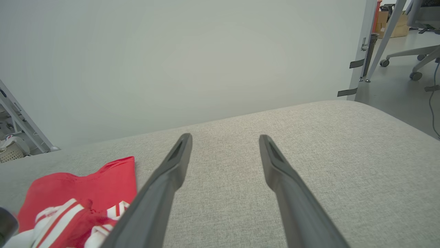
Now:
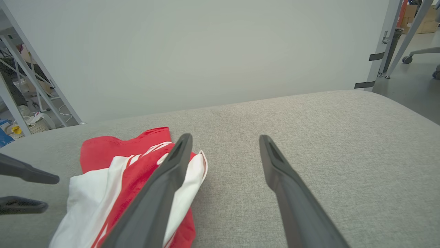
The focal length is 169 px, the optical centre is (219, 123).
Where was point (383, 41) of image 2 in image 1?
[362, 48]
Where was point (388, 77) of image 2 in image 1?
[368, 80]
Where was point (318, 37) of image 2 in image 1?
[297, 47]
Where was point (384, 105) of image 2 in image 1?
[371, 117]
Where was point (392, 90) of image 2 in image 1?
[373, 93]
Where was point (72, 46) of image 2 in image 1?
[35, 66]
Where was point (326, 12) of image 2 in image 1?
[302, 22]
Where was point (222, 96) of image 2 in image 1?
[203, 111]
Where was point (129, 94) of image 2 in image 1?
[102, 114]
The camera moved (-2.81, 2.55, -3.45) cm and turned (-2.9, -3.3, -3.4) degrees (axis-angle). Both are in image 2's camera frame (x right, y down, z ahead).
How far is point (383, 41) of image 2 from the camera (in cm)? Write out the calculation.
In image 1: (362, 48)
Lens distortion: too large to triangulate
Estimated depth ≈ 45.7 cm
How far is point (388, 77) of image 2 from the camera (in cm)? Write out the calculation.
In image 1: (368, 80)
Lens distortion: too large to triangulate
Estimated depth ≈ 114.7 cm
